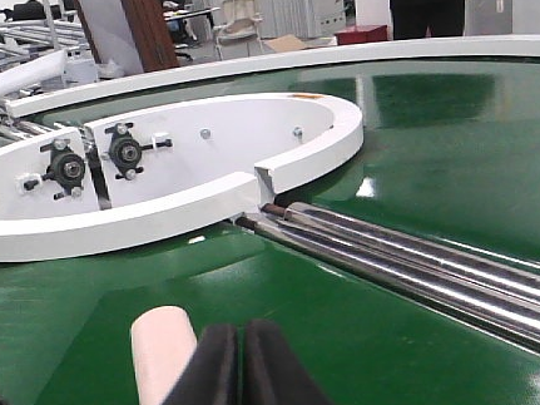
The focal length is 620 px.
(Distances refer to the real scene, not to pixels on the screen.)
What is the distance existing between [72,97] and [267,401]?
1703mm

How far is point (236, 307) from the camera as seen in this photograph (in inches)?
19.75

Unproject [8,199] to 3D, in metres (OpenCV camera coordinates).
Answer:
(-0.428, -0.004, 0.997)

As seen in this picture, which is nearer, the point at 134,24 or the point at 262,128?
the point at 262,128

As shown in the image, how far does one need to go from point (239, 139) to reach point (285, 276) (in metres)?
0.662

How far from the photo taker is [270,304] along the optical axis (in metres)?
0.498

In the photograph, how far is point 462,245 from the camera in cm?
55.4

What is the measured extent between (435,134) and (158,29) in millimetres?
1477

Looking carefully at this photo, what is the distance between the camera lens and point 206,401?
0.086 metres

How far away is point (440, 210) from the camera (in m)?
0.636

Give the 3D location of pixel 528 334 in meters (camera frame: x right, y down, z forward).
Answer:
(0.167, 0.086, 0.415)

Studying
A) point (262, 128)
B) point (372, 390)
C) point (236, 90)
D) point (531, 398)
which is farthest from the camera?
point (236, 90)

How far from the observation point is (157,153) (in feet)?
3.900

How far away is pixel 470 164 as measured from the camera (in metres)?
0.748

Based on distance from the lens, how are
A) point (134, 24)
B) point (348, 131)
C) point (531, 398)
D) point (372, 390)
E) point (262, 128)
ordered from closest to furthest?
point (531, 398), point (372, 390), point (348, 131), point (262, 128), point (134, 24)

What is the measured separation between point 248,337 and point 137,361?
0.826 feet

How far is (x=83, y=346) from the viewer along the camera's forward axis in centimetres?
47.5

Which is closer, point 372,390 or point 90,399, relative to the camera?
point 372,390

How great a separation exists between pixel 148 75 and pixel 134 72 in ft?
1.881

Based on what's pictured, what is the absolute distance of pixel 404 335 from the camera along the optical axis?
43.2 centimetres

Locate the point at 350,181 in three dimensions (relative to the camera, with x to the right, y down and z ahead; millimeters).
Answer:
(97, -26, 757)

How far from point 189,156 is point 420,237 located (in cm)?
69.8
